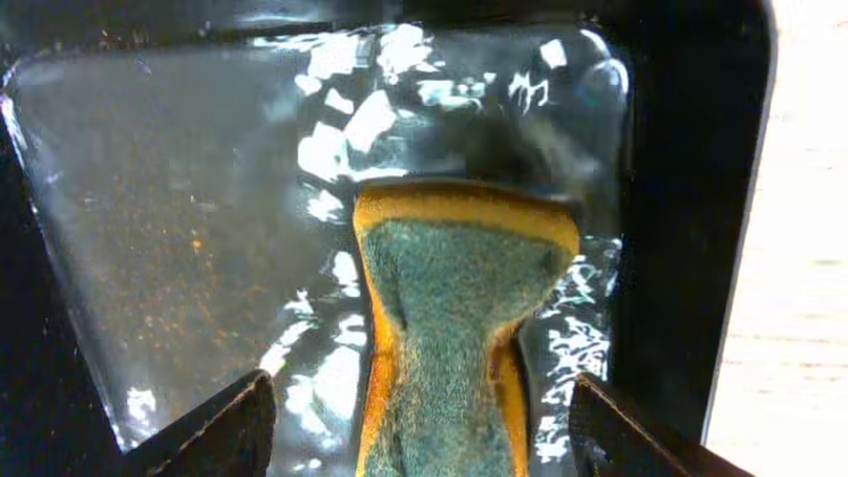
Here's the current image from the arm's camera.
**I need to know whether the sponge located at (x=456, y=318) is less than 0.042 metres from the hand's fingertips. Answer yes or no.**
Yes.

